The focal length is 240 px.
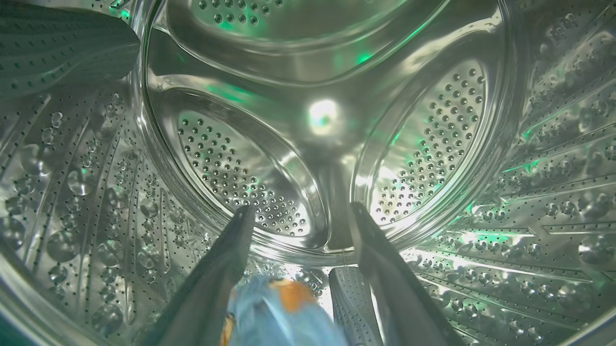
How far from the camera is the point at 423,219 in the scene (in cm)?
37.5

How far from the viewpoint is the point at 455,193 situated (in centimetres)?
34.6

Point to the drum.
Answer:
[433, 144]

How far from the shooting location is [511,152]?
0.951 feet

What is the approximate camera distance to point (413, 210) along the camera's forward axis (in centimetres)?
37.7

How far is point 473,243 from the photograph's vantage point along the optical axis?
31.3 centimetres

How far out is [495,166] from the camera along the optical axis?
0.31m

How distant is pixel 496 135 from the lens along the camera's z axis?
302 millimetres

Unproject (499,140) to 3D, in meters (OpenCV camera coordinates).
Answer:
(0.253, -0.034, 0.302)

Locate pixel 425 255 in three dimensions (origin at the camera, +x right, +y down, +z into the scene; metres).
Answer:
(0.187, 0.141, 0.367)

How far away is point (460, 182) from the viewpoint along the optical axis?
339 mm
